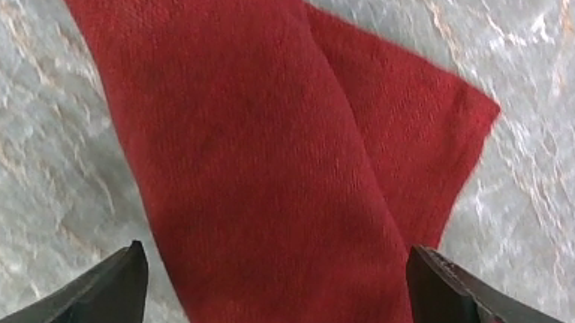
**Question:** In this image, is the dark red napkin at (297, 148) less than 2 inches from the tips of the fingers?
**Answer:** Yes.

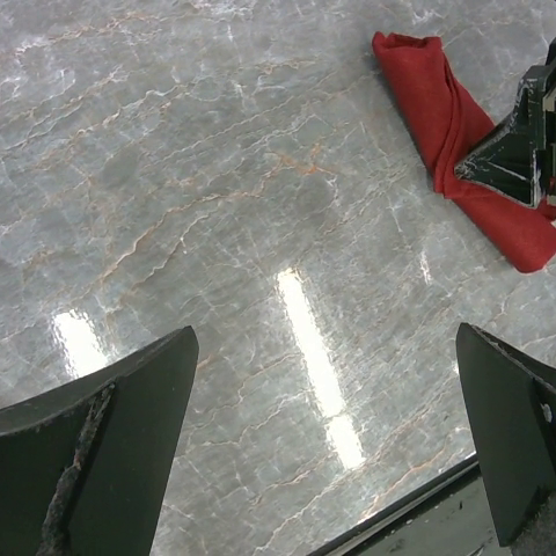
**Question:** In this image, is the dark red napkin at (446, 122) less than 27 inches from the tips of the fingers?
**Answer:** Yes.

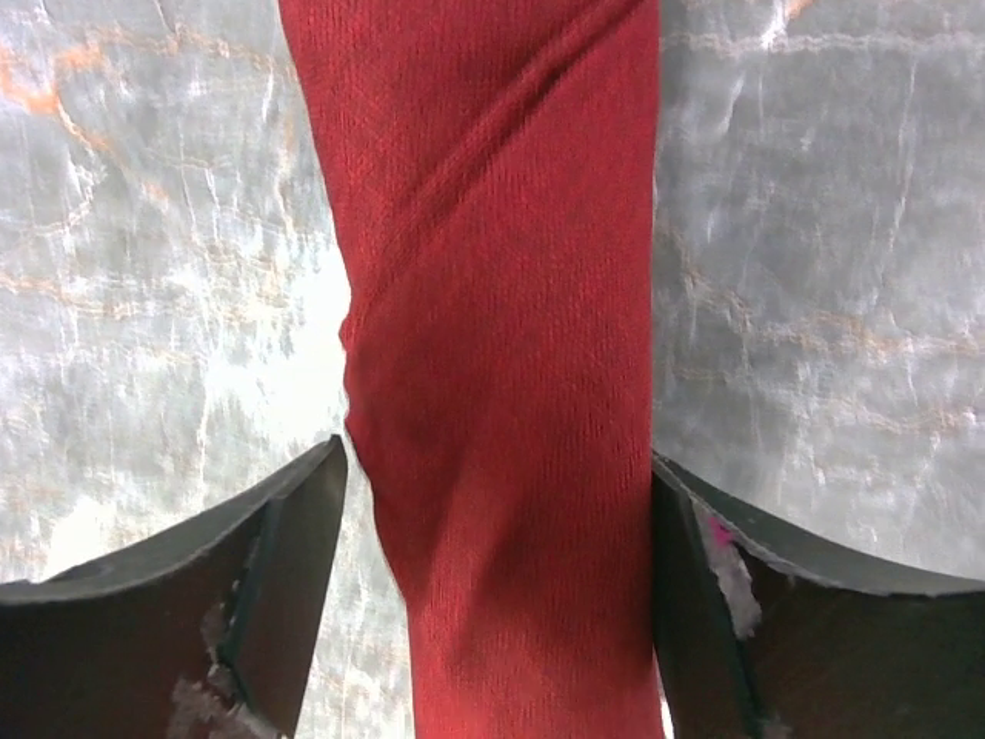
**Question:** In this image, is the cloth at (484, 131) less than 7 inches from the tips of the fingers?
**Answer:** Yes.

